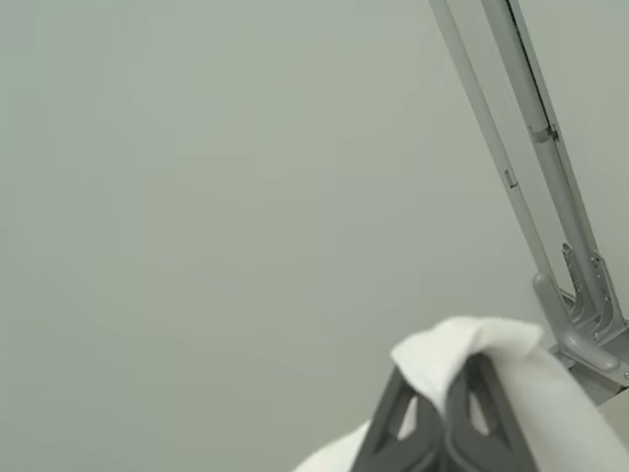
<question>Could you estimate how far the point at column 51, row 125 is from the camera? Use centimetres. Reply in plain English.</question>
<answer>Relative to the camera, the point at column 51, row 125 sits at a depth of 65.9 cm.</answer>
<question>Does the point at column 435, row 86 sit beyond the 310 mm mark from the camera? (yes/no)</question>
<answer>Yes</answer>
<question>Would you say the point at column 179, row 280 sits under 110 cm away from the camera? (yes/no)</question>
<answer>Yes</answer>
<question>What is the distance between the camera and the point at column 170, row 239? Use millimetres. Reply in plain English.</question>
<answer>From the viewpoint of this photo, the point at column 170, row 239 is 709 mm away.</answer>
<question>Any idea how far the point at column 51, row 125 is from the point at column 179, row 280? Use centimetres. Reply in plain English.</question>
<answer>The real-world distance between the point at column 51, row 125 and the point at column 179, row 280 is approximately 19.3 cm.</answer>
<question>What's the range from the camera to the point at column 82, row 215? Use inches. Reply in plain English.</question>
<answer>The point at column 82, row 215 sits 26.8 in from the camera.</answer>
